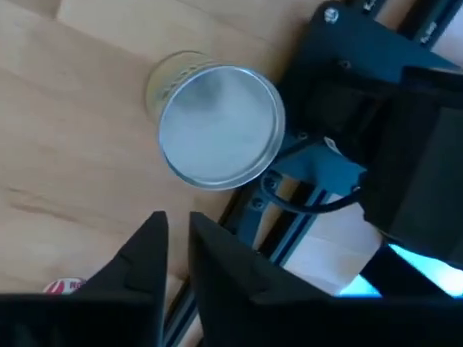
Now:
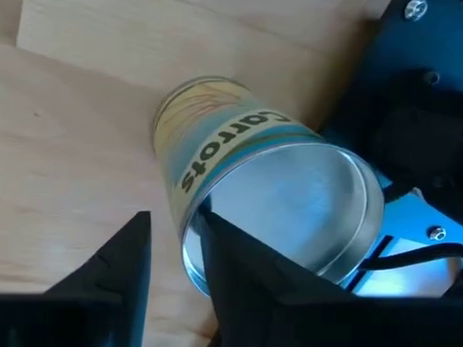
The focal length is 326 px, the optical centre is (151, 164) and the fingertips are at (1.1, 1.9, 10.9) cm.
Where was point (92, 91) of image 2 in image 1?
[104, 57]
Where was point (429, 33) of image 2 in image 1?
[341, 33]
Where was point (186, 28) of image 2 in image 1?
[174, 16]
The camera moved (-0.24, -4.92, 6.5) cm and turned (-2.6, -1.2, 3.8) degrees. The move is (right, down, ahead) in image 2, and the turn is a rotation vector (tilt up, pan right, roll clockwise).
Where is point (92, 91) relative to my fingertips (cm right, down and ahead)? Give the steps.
In image 1: (104, 57)
Lens distortion: small
With the camera's turn undone = (104, 57) rotated by (2.6, 1.2, -3.8) degrees = (103, 44)
Shift in y = 44 - 91 = -47 px
Pixels from centre = 44 - 164 = -120 px
Depth = (focal length * move down - pixels from centre * move ahead) / shift = (326 * (-4.92) - (-120) * 6.5) / (-47) = (-1603.92 - (-780)) / (-47) = -823.92 / (-47) = 17.5 cm
Right of the camera = (x - centre x) * depth / focal length = (92 - 151) * 17.5 / 326 = -3.2 cm
Down from the camera = (y - centre y) * depth / focal length = (91 - 164) * 17.5 / 326 = -3.9 cm
From the fingertips = (right, down, depth) - fingertips = (-3.2, -3.9, 17.5) - (1.1, 1.9, 10.9) = (-4.3, -5.8, 6.6) cm
Between the fingers? no
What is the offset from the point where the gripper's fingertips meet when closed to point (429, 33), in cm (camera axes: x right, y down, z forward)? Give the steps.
In image 1: (341, 33)
Lens distortion: small
With the camera's turn undone = (341, 33) rotated by (2.6, 1.2, -3.8) degrees = (344, 1)
Shift in x = 344 - 429 = -85 px
Pixels from centre = 344 - 151 = 193 px
Depth = (focal length * move right - pixels from centre * move ahead) / shift = (326 * (-0.24) - 193 * 6.5) / (-85) = (-78.24 - 1254.5) / (-85) = -1332.74 / (-85) = 15.7 cm
Right of the camera ≈ 13.6 cm
Down from the camera ≈ -6.3 cm
From the fingertips = (right, down, depth) - fingertips = (13.6, -6.3, 15.7) - (1.1, 1.9, 10.9) = (12.5, -8.2, 4.8) cm
Between the fingers? no
